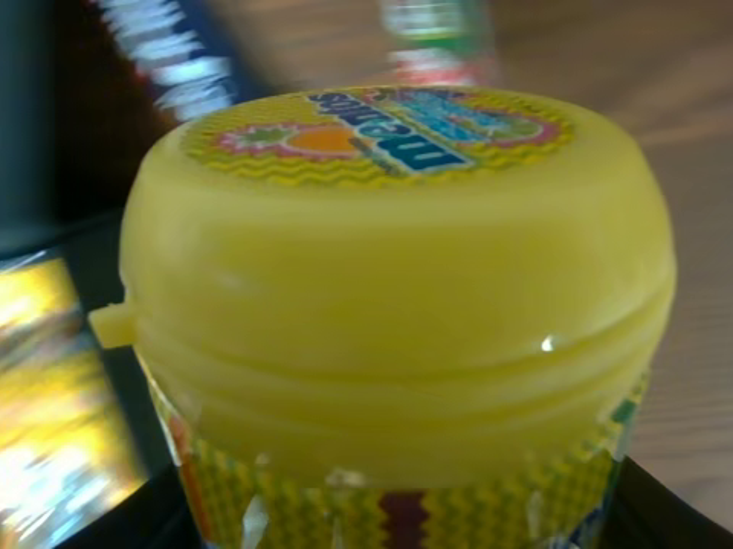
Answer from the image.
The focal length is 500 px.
Pixel (23, 400) appears at a camera distance of 213 mm.
The actual distance between pixel (255, 55) and pixel (657, 63) is close to 164 mm.
The distance from the camera to pixel (144, 101) comes out to 204 mm.
Of the two, pixel (167, 484) and pixel (677, 157), the farther is pixel (677, 157).
From the viewpoint of this photo, pixel (657, 63) is 190 mm away.
